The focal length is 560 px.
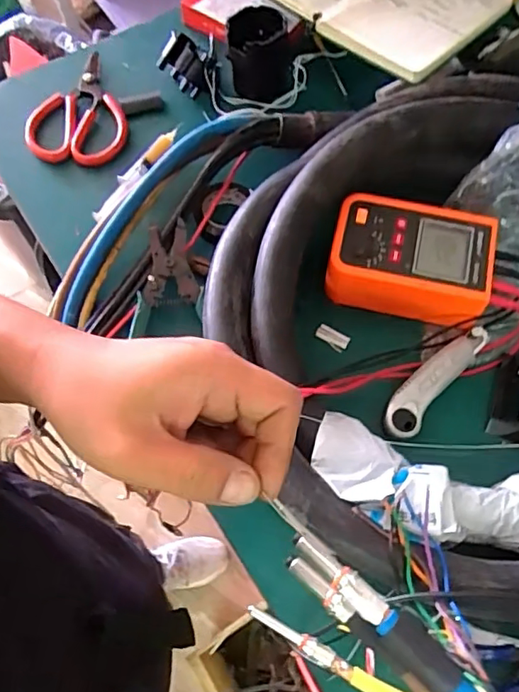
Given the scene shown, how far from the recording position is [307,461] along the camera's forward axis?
0.45 m

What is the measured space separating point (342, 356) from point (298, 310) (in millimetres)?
66

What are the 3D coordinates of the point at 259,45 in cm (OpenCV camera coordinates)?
(0.2, -33.8, 68.4)

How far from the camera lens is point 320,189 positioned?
52.6 cm

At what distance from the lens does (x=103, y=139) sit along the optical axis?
28.75 inches

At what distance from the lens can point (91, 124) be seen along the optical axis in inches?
29.25

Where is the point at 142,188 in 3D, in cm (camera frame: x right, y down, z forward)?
(-12.9, -17.1, 65.1)

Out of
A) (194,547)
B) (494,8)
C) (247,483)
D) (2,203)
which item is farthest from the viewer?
(194,547)

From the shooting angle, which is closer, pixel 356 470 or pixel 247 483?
pixel 247 483

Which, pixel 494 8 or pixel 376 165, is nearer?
pixel 376 165

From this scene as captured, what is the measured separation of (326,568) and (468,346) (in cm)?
31.9

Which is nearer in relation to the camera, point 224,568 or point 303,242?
point 303,242

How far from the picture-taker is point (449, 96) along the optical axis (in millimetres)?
620

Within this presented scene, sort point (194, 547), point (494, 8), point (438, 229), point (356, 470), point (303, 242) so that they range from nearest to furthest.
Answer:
point (356, 470)
point (303, 242)
point (438, 229)
point (494, 8)
point (194, 547)

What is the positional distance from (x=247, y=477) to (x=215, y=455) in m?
0.02

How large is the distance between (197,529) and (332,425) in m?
0.93

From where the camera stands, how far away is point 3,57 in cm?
130.2

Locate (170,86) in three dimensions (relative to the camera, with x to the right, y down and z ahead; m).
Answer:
(-0.111, -0.322, 0.753)

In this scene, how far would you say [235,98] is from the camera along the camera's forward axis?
0.74 m

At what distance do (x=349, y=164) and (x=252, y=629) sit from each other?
0.93 metres

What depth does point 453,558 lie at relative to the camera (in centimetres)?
41.6

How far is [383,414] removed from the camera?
1.741ft

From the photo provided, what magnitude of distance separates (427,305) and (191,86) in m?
0.41
